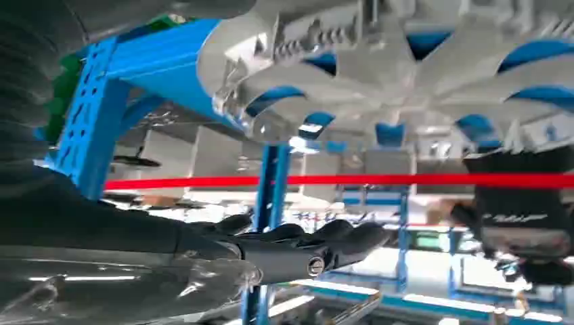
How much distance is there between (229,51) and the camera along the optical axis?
0.796ft

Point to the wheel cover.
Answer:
(406, 61)

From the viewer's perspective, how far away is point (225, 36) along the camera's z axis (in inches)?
9.01
